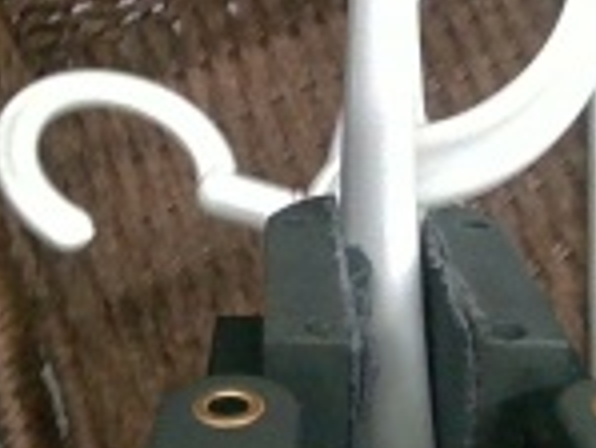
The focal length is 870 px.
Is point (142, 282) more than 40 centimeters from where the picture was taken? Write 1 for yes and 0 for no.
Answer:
0
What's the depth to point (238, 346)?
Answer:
8.7 centimeters
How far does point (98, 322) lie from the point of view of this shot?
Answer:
28.8 centimeters
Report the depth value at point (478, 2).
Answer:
33.9 centimeters
